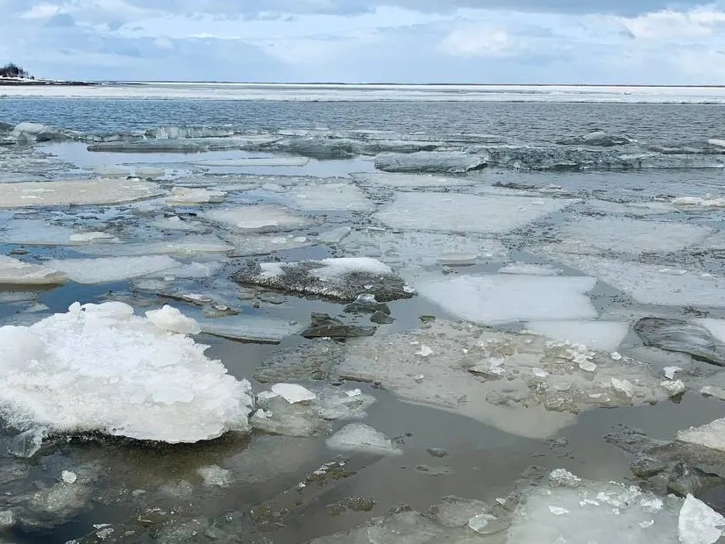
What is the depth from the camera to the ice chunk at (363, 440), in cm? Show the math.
Edges: (325, 443), (401, 450)
True size parallel to the image plane ≈ 29.7 cm
Apparent size = √((401 - 325)² + (450 - 443)²) = 76 px
Focal length ≈ 690 px
Depth = focal length × true size / apparent size = 690 × 29.7 / 76 = 269.6 cm
